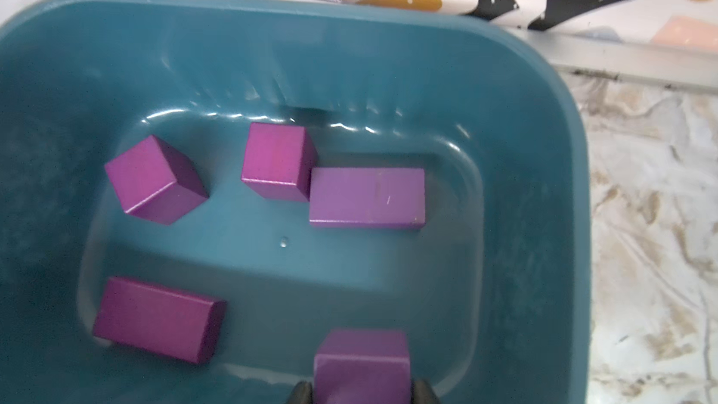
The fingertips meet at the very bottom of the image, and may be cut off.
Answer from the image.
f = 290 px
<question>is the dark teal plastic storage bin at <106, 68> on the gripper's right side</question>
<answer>nope</answer>
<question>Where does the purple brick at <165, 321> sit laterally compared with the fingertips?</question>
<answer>left 9.9 cm</answer>
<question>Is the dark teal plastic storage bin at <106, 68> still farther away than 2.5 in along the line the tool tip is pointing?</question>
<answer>yep</answer>
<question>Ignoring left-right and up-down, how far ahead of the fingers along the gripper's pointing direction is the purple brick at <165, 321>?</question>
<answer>4.7 cm</answer>
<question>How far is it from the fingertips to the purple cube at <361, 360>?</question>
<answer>1.7 cm</answer>
